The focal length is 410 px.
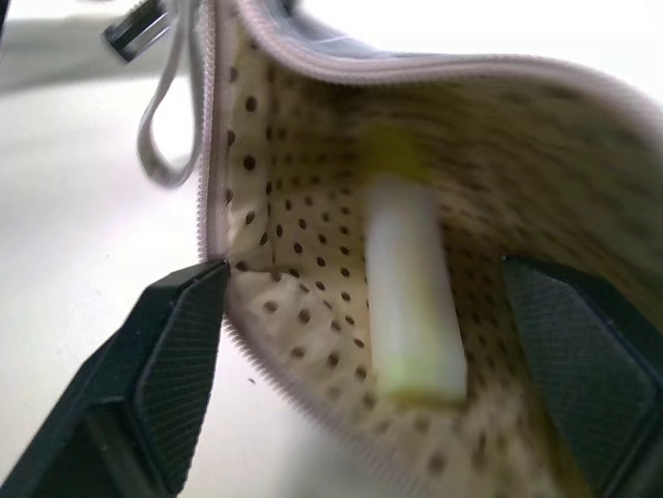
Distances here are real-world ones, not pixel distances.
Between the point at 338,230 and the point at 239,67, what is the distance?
0.188ft

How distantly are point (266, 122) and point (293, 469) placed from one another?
0.334 feet

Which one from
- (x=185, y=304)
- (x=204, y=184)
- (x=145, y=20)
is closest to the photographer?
(x=185, y=304)

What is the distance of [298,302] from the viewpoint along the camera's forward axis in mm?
110

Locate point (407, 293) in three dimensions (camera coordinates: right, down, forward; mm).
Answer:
(23, 13, 117)

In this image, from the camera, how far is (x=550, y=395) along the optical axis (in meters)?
0.08

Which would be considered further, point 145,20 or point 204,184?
point 145,20

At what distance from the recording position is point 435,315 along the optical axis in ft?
0.38

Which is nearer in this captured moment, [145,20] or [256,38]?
[256,38]

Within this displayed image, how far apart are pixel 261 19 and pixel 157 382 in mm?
74

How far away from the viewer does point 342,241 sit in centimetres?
13.1

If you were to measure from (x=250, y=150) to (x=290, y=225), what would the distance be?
0.087 feet

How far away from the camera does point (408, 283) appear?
0.12m

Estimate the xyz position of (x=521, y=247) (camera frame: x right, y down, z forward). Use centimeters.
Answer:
(5.3, 0.0, 11.0)

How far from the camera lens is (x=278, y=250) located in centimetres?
11.4

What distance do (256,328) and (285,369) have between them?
0.01 meters

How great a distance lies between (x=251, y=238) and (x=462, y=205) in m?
0.07

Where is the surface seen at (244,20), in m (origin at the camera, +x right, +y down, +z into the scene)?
(-0.017, -0.049, 0.087)

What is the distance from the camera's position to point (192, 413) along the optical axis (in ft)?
0.24

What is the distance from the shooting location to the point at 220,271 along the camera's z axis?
0.307 feet

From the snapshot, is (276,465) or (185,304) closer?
(185,304)

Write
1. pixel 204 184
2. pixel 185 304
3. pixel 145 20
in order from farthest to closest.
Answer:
pixel 145 20, pixel 204 184, pixel 185 304

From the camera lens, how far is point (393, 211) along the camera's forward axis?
131 millimetres
